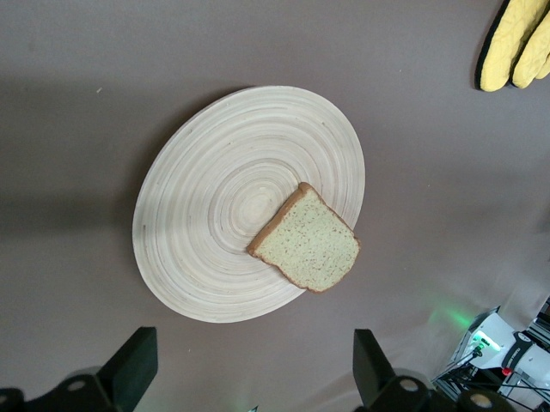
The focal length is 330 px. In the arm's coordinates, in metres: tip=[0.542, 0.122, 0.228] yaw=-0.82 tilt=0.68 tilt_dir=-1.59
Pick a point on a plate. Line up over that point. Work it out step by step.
Plate: at (228, 169)
Where the gripper would land: (159, 183)
Error right in the image ≈ 0.078 m
Error up in the image ≈ -0.013 m (measured parallel to the ground, though from here the point appears above the landing spot)
Image right, in the arm's axes = (cos(yaw), sin(yaw)) = (cos(-0.82), sin(-0.82)) = (0.682, -0.731)
Image up, in the arm's axes = (-sin(yaw), cos(yaw)) = (0.731, 0.682)
Move = error right × image right + error up × image up = 0.078 × (0.682, -0.731) + (-0.013) × (0.731, 0.682) = (0.044, -0.066) m
New position = tip + move = (0.542, 0.122) + (0.044, -0.066) = (0.586, 0.056) m
Distance to move = √(0.044² + (-0.066)²) = 0.079 m
Lined up before the move (within 0.02 m)? 0.079 ≥ 0.02, so no
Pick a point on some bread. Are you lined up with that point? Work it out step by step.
Bread: at (306, 240)
Where the gripper would land: (159, 183)
Error right in the image ≈ 0.166 m
Error up in the image ≈ -0.127 m
Image right, in the arm's axes = (cos(yaw), sin(yaw)) = (cos(-0.82), sin(-0.82)) = (0.682, -0.731)
Image up, in the arm's axes = (-sin(yaw), cos(yaw)) = (0.731, 0.682)
Move = error right × image right + error up × image up = 0.166 × (0.682, -0.731) + (-0.127) × (0.731, 0.682) = (0.020, -0.208) m
New position = tip + move = (0.542, 0.122) + (0.020, -0.208) = (0.562, -0.086) m
Distance to move = √(0.020² + (-0.208)²) = 0.209 m
Lined up (within 0.02 m)? 0.209 ≥ 0.02, so no
